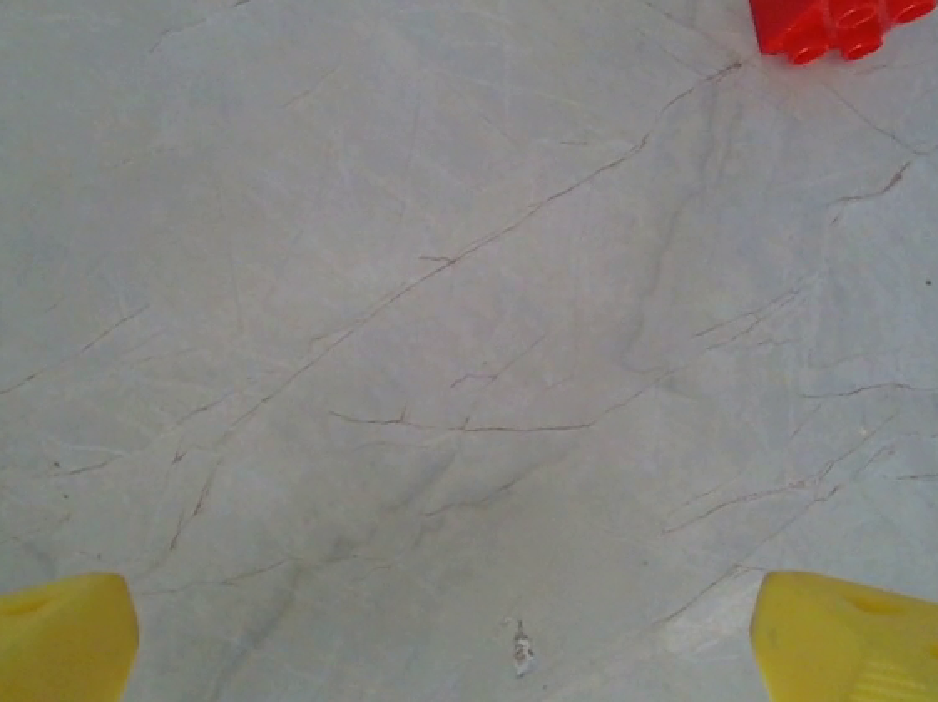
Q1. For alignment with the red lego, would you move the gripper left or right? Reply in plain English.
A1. My answer: right.

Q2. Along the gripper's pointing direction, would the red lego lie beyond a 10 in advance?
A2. No.

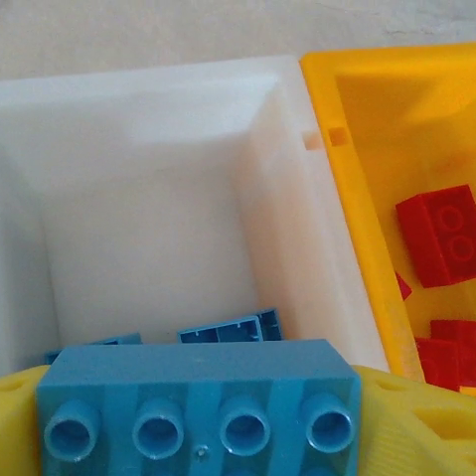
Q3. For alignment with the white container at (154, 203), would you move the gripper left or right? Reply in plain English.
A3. My answer: left.

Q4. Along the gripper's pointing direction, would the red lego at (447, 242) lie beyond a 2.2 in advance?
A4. Yes.

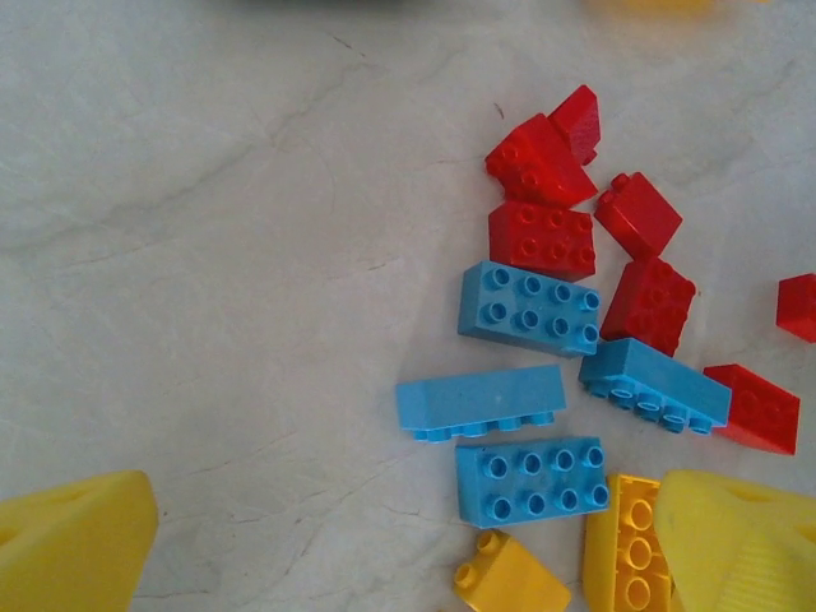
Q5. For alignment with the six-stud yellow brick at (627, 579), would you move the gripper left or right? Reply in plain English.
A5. My answer: right.

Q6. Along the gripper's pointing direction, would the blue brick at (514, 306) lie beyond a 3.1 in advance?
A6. Yes.

